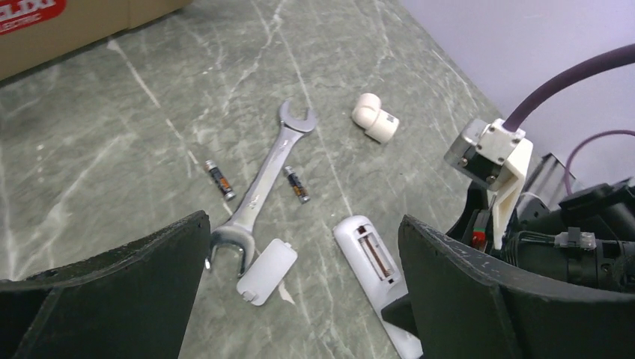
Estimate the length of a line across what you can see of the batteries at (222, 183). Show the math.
Physical span ≈ 4.3 cm
Edge pixels: (207, 161), (232, 198)
Span in pixels = √((232 - 207)² + (198 - 161)²) = 45 px
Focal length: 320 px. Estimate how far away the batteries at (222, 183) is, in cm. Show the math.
Depth = focal length × physical span / span in pixels = 320 × 4.3 / 45 = 30.6 cm
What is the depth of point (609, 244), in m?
0.198
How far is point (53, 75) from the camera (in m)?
0.285
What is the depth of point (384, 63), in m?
0.546
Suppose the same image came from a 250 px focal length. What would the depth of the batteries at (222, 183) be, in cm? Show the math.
Depth = focal length × physical span / span in pixels = 250 × 4.3 / 45 = 23.9 cm
